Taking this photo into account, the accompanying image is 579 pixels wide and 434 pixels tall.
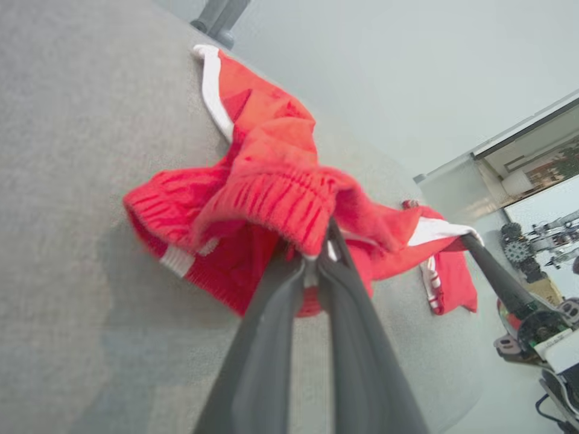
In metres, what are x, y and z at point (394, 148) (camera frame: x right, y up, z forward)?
(0.370, 0.240, 1.010)

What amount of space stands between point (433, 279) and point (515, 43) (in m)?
0.722

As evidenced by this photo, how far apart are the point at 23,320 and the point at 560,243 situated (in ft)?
11.654

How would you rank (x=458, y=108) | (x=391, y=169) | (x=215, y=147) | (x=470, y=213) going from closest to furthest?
(x=215, y=147) < (x=391, y=169) < (x=458, y=108) < (x=470, y=213)

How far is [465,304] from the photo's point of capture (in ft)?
1.607

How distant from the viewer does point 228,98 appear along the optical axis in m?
0.285

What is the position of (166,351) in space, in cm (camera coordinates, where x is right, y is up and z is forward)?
(-7.1, -7.9, 17.5)

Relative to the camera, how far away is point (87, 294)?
6.26 inches

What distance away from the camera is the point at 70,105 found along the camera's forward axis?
0.191 metres

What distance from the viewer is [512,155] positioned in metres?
3.944

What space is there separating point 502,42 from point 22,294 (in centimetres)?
99.8

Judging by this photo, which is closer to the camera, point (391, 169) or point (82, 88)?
point (82, 88)

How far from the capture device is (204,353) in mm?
188

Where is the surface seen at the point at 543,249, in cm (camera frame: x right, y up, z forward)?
(237.5, -31.0, 259.0)

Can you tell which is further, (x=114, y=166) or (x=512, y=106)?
(x=512, y=106)

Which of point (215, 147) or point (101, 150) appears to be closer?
point (101, 150)

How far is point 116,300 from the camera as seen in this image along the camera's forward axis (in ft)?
0.548

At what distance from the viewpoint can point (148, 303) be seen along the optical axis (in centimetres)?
17.7

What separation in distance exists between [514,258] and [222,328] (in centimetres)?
318.7

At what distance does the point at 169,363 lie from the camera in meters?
0.174

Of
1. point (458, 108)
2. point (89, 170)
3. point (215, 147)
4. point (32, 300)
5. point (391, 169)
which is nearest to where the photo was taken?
point (32, 300)

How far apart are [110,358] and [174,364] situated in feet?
0.114

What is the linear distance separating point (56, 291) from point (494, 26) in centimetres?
93.4
